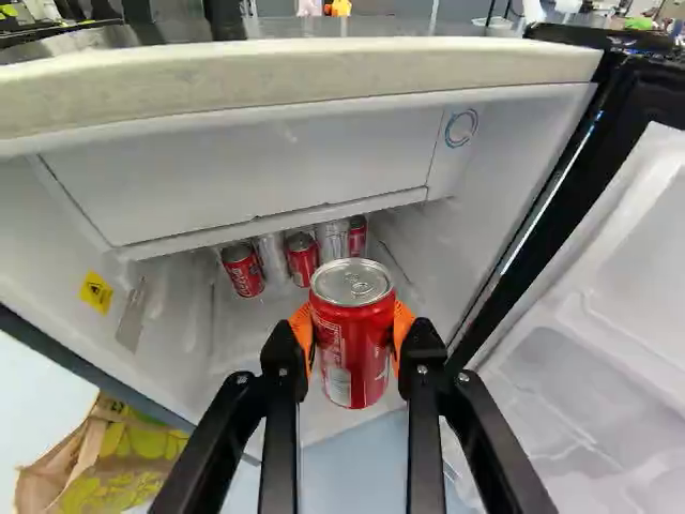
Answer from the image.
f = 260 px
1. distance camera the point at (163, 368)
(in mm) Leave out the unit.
271
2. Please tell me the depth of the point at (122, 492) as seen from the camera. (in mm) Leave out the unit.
497
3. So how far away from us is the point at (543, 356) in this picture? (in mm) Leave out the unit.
260
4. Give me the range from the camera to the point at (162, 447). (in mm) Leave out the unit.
544
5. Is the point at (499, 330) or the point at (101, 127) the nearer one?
point at (101, 127)
